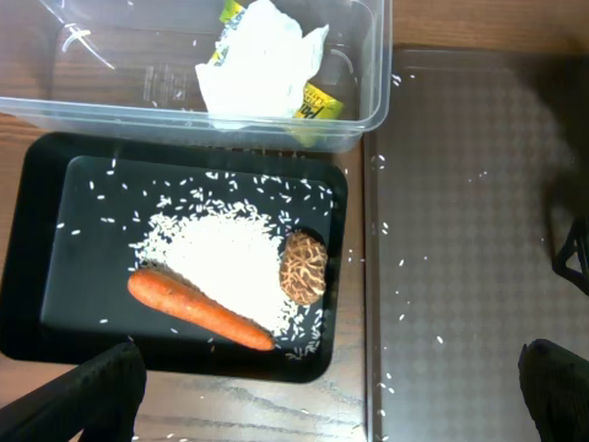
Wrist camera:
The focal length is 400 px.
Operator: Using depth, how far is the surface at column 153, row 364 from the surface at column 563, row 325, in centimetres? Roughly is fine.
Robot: 38 centimetres
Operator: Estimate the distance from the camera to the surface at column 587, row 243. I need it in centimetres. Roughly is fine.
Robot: 28 centimetres
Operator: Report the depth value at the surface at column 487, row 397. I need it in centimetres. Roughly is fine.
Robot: 35 centimetres
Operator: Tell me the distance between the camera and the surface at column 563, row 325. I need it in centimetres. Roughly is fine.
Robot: 35 centimetres
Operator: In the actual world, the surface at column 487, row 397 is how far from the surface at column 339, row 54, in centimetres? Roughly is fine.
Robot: 36 centimetres
